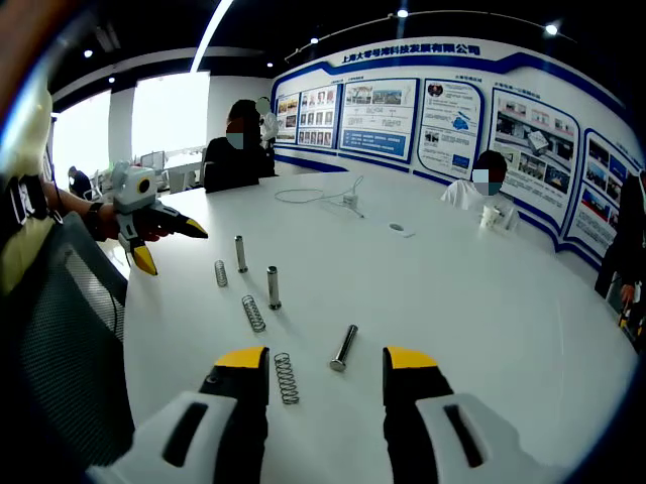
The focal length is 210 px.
Question: Say the depth of pixel (164, 190).
Answer: 2.64 m

Question: Can you tell me whether pixel (347, 97) or pixel (220, 292) is closer to the camera?
Answer: pixel (220, 292)

Question: What's the z-distance of pixel (317, 117) from the camera?
Answer: 2.98 m

Question: How far away does pixel (292, 292) sit from the point where this was shot?
Answer: 0.28 m

Question: In the actual world, pixel (343, 319) is how far from pixel (347, 97)?
Answer: 3.09 m

